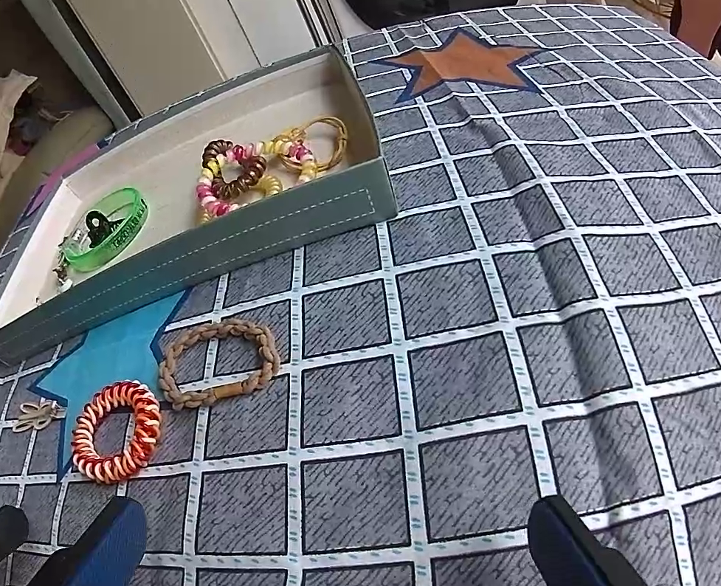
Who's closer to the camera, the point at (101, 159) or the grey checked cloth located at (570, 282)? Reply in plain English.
That's the grey checked cloth located at (570, 282).
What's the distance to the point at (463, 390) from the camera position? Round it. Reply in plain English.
It's about 16 cm away.
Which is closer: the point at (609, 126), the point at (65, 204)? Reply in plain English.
That would be the point at (609, 126).
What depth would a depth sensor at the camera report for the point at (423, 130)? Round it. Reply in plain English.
28 cm.
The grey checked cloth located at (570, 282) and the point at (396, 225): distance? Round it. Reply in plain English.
Roughly 9 cm in a straight line.
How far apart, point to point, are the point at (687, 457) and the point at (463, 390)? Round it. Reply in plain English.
Roughly 9 cm in a straight line.
